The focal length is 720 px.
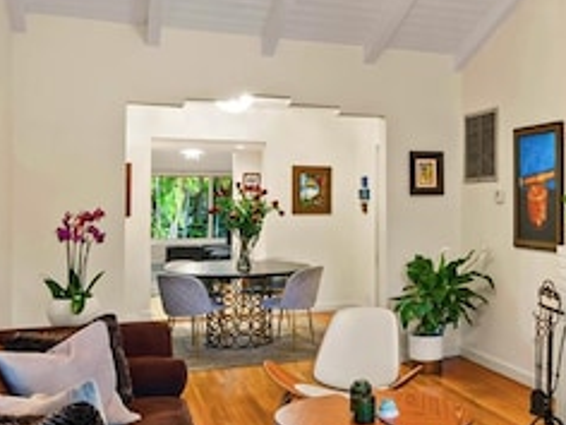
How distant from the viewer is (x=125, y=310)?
6062 mm

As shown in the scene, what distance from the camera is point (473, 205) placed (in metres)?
6.23

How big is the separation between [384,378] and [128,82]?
10.7 feet

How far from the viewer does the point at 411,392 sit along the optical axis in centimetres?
331

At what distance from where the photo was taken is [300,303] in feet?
24.2

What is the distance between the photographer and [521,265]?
5406 mm

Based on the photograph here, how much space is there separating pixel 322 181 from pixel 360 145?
692 millimetres

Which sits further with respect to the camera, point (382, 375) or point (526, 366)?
point (526, 366)

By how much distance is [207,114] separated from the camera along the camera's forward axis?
906 centimetres

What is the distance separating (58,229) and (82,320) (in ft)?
3.44

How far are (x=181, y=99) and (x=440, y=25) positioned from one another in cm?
216

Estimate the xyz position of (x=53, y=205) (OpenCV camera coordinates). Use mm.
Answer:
(-1608, -39, 5830)

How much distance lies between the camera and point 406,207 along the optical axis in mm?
6338

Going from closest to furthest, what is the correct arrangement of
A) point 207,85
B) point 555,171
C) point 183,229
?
point 555,171
point 207,85
point 183,229

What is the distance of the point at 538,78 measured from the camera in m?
5.24

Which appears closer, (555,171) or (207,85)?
(555,171)

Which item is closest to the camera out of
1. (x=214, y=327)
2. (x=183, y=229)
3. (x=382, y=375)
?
(x=382, y=375)

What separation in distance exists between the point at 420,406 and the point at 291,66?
12.3ft

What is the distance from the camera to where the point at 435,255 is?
21.0 ft

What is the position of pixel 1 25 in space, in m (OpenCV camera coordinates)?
(-1.74, -1.20, 5.24)

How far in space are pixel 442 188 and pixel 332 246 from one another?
10.7 feet

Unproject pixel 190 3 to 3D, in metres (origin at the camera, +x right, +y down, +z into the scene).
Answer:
(-0.62, -1.52, 5.66)
